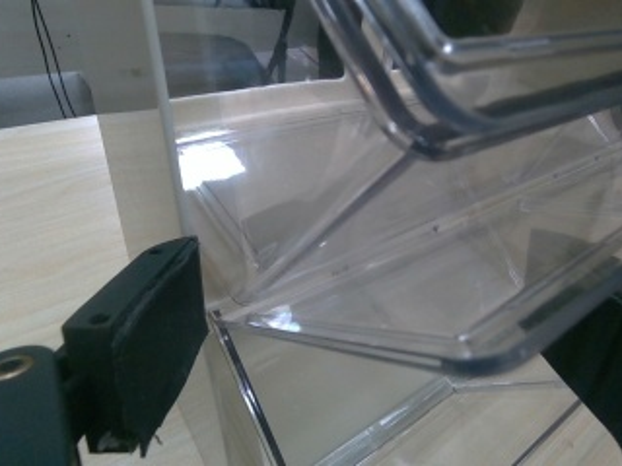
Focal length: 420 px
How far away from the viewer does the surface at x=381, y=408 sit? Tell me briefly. Depth: 231 millimetres.
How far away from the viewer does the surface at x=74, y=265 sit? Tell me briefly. Depth: 278 millimetres.
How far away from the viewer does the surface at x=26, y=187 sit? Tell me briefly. Depth: 328 millimetres.
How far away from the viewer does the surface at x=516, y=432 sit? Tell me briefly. Depth: 231 millimetres.
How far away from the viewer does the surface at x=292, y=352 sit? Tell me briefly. Depth: 249 millimetres.
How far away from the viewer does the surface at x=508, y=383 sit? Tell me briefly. Depth: 253 millimetres.
